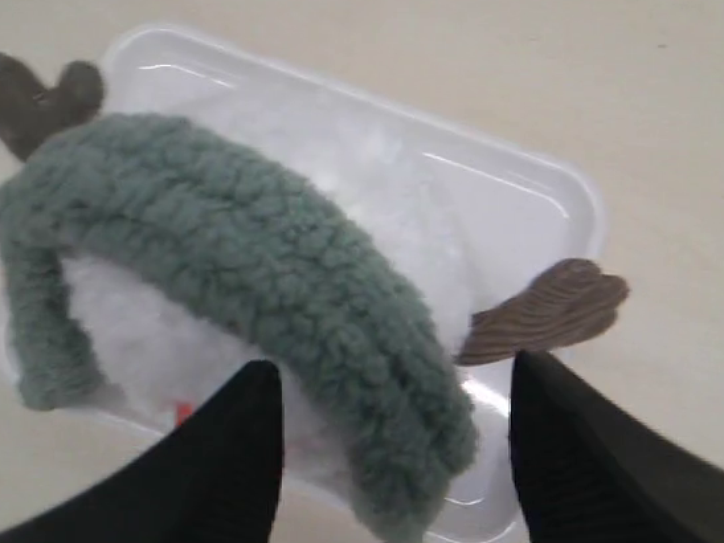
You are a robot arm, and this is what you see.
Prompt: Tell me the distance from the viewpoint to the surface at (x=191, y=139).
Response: 5.1 in

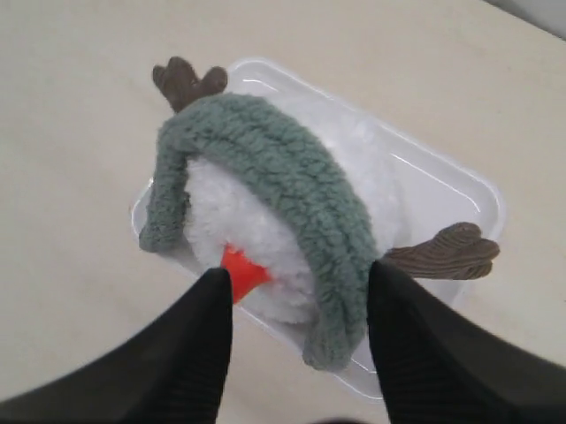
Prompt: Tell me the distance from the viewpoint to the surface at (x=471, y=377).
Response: 2.4 in

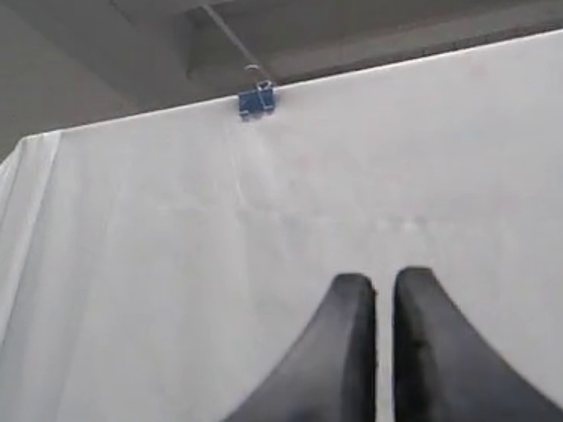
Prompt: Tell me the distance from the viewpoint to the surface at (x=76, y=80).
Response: 158.4 in

